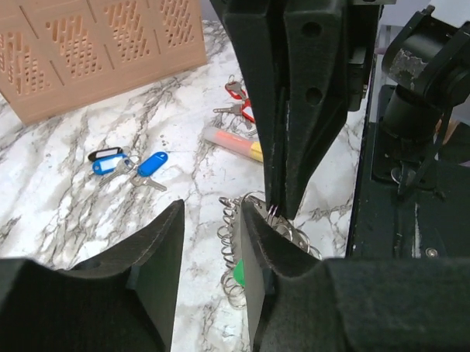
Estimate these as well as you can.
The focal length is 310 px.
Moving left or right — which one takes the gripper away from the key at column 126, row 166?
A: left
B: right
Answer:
B
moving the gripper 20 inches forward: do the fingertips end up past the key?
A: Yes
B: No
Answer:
A
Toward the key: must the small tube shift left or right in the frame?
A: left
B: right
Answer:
A
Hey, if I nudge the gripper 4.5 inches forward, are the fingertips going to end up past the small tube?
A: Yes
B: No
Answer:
B
